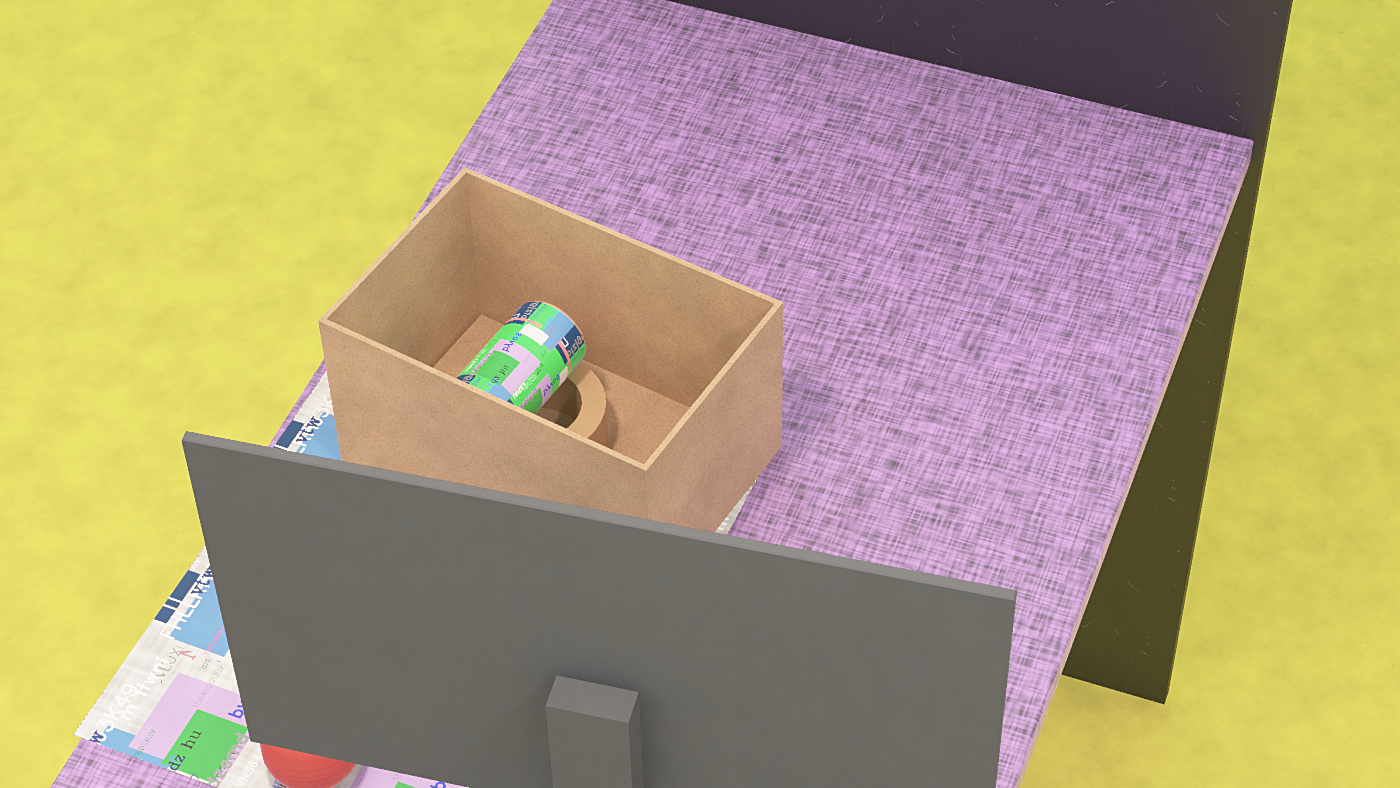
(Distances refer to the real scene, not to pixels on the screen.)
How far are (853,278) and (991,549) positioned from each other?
31.8 cm

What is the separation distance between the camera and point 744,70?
264.9cm

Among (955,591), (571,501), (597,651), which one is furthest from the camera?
(571,501)

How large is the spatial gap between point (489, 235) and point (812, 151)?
14.26 inches

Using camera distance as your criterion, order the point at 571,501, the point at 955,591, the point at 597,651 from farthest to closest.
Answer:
the point at 571,501 > the point at 597,651 > the point at 955,591

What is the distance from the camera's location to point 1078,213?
2515 mm

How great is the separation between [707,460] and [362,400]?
0.919 feet

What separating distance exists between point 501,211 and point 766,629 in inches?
26.69

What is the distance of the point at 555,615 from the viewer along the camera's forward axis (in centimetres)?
179.4

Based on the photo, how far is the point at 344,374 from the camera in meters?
2.238

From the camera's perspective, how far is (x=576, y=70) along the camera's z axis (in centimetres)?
265.2

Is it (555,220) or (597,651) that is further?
(555,220)

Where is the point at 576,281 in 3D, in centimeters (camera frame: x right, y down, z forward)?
(-10.1, -9.2, 233.3)

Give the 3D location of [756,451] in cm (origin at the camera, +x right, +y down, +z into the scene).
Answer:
(4.5, 4.6, 229.0)

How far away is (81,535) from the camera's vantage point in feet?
11.159

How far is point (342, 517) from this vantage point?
1775 millimetres

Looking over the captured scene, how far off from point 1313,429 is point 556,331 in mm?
1489

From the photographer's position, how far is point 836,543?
2269 mm

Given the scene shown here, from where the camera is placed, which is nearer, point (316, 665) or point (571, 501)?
point (316, 665)

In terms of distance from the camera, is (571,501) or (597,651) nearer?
(597,651)

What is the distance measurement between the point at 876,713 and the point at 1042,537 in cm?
52.0

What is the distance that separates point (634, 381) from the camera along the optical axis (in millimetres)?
2382

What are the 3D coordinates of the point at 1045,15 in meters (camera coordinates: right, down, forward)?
(0.310, -0.340, 2.560)
